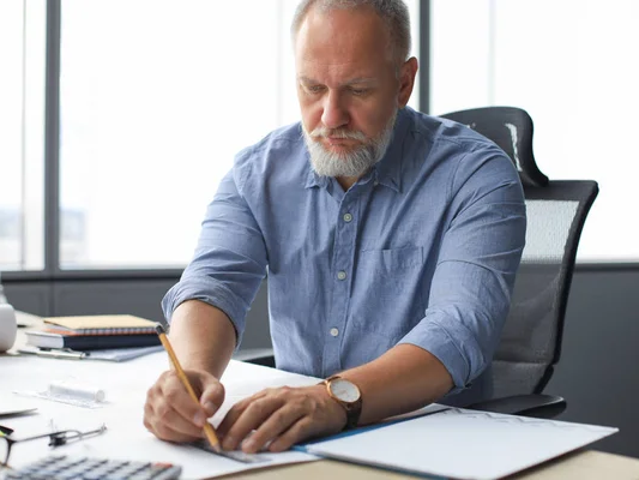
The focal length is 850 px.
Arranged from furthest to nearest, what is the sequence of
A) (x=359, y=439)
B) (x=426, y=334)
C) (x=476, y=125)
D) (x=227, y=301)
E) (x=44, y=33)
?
(x=44, y=33)
(x=476, y=125)
(x=227, y=301)
(x=426, y=334)
(x=359, y=439)

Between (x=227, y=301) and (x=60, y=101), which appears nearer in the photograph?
(x=227, y=301)

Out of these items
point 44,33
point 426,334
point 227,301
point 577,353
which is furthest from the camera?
point 577,353

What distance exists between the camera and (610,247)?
4068 millimetres

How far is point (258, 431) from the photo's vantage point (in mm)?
1001

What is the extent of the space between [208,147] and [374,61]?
1.73 meters

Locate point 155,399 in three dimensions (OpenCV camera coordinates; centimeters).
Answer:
(-21, 20, 108)

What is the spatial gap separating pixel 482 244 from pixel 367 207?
31 cm

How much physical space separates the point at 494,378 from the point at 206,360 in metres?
0.80

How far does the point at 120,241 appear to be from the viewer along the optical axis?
3.12m

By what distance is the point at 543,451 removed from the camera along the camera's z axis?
963mm

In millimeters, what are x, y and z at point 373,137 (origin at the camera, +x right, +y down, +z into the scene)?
(103, -195, 1627)

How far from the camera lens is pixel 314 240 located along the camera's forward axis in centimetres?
175

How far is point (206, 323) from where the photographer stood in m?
1.52

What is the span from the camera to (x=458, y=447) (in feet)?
3.24

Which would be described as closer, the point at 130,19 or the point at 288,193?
the point at 288,193

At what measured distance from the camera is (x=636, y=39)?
164 inches

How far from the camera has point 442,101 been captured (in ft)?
12.3

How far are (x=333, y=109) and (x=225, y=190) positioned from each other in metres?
0.40

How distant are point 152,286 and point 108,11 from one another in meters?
0.98

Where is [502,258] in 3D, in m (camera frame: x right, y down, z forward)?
(0.32, 0.03, 1.49)

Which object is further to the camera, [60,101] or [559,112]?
[559,112]

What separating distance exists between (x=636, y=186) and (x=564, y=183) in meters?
2.36
